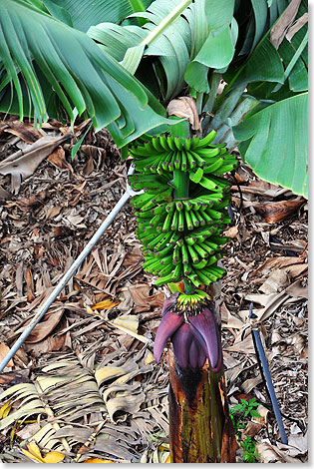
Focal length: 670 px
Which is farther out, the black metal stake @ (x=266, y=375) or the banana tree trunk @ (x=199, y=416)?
black metal stake
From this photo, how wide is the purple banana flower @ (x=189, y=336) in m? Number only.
0.25
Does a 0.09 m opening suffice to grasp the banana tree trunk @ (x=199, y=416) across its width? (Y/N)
N
